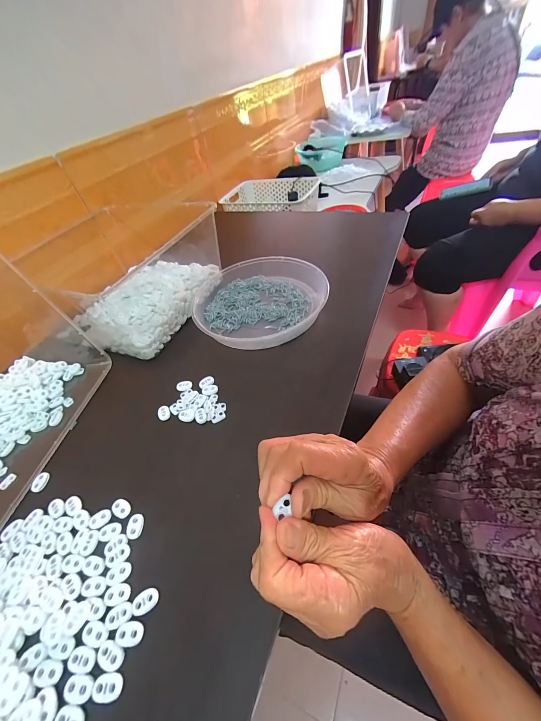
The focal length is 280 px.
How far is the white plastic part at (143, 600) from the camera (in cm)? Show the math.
Endpoints: (132, 613), (158, 590)
Real size ≈ 3.0 cm
Size in the image = sqrt((158 - 132)^2 + (613 - 590)^2) = 35 px
Depth = focal length * real size / size in the image = 280 * 3.0 / 35 = 24.0 cm
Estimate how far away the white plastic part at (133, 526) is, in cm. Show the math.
Endpoints: (138, 513), (132, 540)
Real size ≈ 2.8 cm
Size in the image = sqrt((138 - 132)^2 + (540 - 513)^2) = 28 px
Depth = focal length * real size / size in the image = 280 * 2.8 / 28 = 28.0 cm
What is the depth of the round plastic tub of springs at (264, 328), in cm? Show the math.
Endpoints: (193, 303), (325, 303)
Real size ≈ 23.3 cm
Size in the image = 325 - 193 = 132 px
Depth = focal length * real size / size in the image = 280 * 23.3 / 132 = 49.4 cm
